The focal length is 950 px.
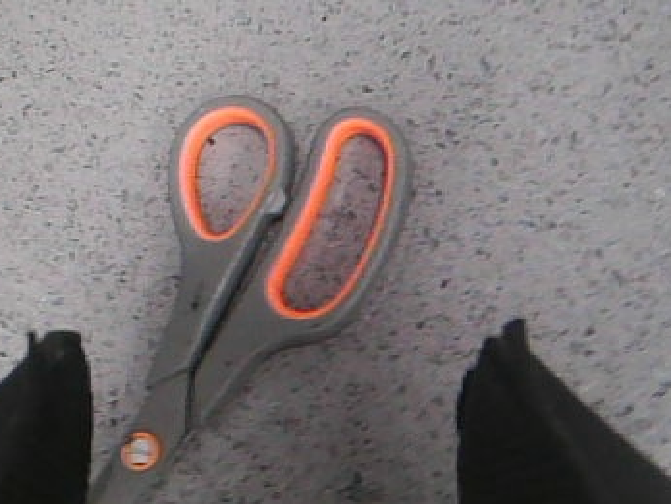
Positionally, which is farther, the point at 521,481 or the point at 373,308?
the point at 373,308

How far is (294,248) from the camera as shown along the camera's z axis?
0.938ft

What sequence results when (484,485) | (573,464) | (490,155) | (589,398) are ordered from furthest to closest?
1. (490,155)
2. (589,398)
3. (484,485)
4. (573,464)

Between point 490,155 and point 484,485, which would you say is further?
point 490,155

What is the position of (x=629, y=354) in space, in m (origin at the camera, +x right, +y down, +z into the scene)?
(0.080, 0.027, 0.271)

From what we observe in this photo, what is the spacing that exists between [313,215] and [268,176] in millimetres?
19

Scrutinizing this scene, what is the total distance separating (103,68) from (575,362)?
0.180 metres

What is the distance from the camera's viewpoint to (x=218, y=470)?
0.928ft

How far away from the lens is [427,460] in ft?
0.898

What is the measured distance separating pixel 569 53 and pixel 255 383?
139 millimetres

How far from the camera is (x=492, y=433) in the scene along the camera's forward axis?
4.21 inches

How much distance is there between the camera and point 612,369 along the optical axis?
271 millimetres

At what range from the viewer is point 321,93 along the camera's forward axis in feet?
1.003

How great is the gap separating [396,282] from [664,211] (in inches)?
3.10

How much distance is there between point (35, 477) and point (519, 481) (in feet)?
0.154

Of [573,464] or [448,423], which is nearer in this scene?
[573,464]

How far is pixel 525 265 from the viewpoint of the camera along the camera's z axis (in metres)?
0.281

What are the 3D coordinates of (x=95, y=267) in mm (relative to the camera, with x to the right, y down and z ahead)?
(-77, 5, 305)

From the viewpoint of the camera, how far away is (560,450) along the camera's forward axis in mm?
91

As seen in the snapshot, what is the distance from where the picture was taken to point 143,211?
1.006 ft

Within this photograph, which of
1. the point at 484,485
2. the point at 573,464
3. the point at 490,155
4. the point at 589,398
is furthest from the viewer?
the point at 490,155

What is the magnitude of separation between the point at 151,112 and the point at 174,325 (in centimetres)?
7.5

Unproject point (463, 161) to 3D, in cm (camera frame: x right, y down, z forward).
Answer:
(3.9, -2.8, 29.2)
